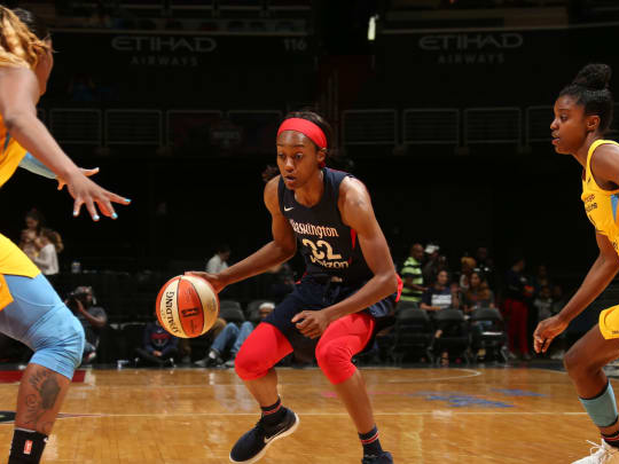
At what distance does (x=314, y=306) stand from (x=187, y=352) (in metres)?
8.94

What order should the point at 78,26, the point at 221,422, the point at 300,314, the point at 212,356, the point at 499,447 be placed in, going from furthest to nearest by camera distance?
the point at 78,26 > the point at 212,356 > the point at 221,422 > the point at 499,447 > the point at 300,314

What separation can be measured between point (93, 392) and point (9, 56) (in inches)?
248

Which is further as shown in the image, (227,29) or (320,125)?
(227,29)

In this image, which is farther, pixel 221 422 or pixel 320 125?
pixel 221 422

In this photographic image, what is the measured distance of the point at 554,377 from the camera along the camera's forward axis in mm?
11133

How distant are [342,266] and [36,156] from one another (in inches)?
78.5

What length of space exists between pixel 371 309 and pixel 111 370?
807cm

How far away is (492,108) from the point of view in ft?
63.5

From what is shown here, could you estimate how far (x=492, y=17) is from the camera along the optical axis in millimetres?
20267

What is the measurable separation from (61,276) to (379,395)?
251 inches

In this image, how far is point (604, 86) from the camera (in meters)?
4.43

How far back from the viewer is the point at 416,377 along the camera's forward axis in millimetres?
11057

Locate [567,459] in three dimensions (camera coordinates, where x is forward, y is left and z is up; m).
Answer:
(4.97, -1.43, -1.26)

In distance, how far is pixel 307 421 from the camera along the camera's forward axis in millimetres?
6664

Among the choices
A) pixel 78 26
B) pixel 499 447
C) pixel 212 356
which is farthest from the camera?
pixel 78 26

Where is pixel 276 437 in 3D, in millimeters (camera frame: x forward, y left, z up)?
(4448, 162, -1018)

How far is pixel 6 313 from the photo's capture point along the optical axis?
120 inches

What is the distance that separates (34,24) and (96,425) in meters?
3.79

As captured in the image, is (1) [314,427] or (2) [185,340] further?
(2) [185,340]

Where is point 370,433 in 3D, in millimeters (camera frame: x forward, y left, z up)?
(4190, -286, -942)

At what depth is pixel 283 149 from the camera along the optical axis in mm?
4327

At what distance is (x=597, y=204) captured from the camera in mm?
4276
